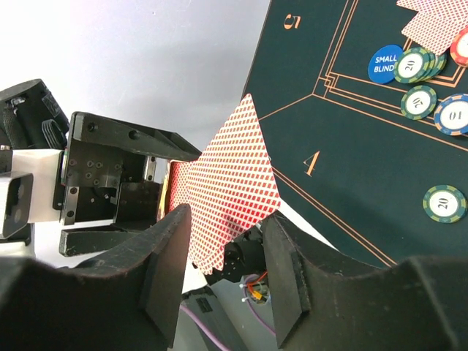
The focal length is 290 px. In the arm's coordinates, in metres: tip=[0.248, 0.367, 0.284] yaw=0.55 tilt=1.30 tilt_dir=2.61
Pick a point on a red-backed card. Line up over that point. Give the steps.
Red-backed card: pixel (231, 186)
Going straight down, the gripper lands at: (232, 210)
Error right in the picture ≈ -0.002 m
Error up in the picture ≈ 0.013 m
Picture right, in the arm's axes = (cos(yaw), sin(yaw)) = (cos(0.55), sin(0.55)) = (0.853, 0.523)
Picture up, in the arm's axes = (-sin(yaw), cos(yaw)) = (-0.523, 0.853)
Move = error right * picture right + error up * picture up = -0.002 * (0.853, 0.523) + 0.013 * (-0.523, 0.853) = (-0.009, 0.010) m
Goal = tip + move = (0.248, 0.367) + (-0.009, 0.010) = (0.239, 0.377) m
Length of the move = sqrt((-0.009)^2 + 0.010^2) = 0.013 m
Already lined up (within 0.02 m)? 0.013 < 0.02, so yes
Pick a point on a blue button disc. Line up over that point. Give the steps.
Blue button disc: pixel (381, 69)
Going straight down, the gripper lands at: (232, 210)
Error right in the picture ≈ -0.068 m (measured parallel to the ground, though from here the point appears right of the landing spot)
Error up in the picture ≈ 0.189 m
Picture right, in the arm's axes = (cos(yaw), sin(yaw)) = (cos(0.55), sin(0.55)) = (0.853, 0.523)
Picture up, in the arm's axes = (-sin(yaw), cos(yaw)) = (-0.523, 0.853)
Move = error right * picture right + error up * picture up = -0.068 * (0.853, 0.523) + 0.189 * (-0.523, 0.853) = (-0.157, 0.126) m
Goal = tip + move = (0.248, 0.367) + (-0.157, 0.126) = (0.091, 0.493) m
Length of the move = sqrt((-0.157)^2 + 0.126^2) = 0.201 m
Already lined up (within 0.02 m)? 0.201 >= 0.02, so no
